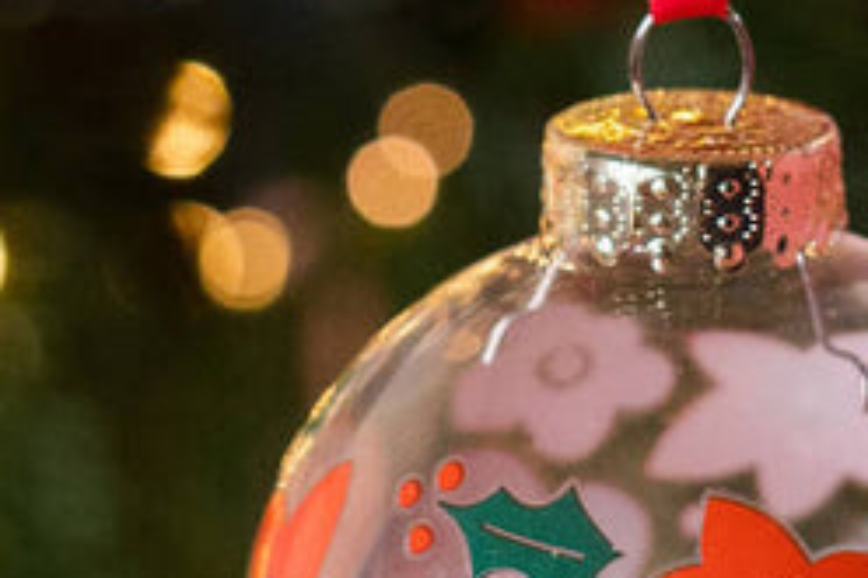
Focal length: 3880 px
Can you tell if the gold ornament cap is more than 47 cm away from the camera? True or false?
false

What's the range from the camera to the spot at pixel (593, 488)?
36 cm

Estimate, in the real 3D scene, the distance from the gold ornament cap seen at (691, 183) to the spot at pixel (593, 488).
3 cm

